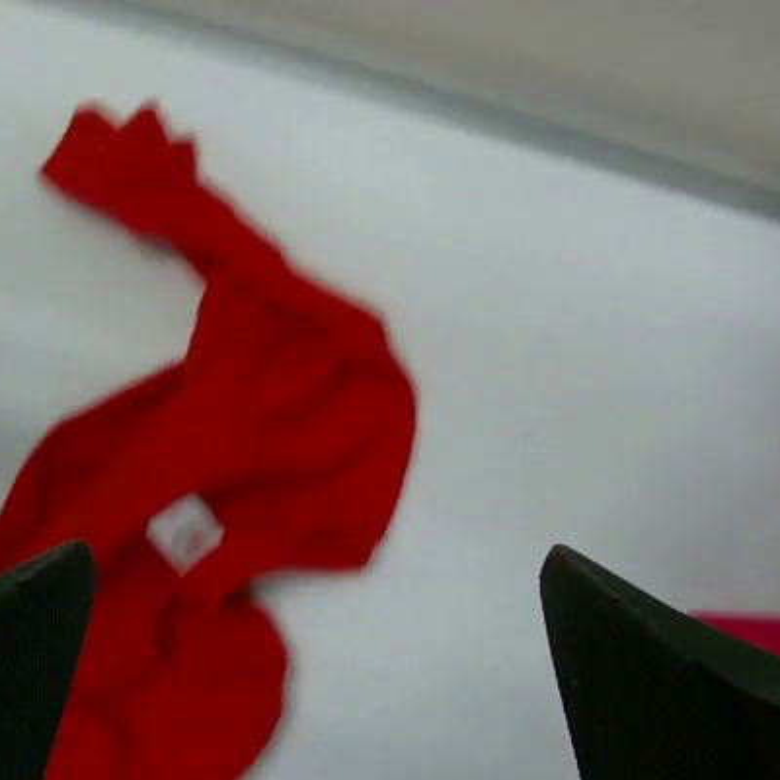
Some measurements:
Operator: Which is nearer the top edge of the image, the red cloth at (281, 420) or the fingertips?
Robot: the red cloth at (281, 420)
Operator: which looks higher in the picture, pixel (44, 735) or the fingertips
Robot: the fingertips
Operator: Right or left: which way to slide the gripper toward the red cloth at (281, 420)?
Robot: left
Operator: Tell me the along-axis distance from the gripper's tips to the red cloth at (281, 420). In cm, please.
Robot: 19.9
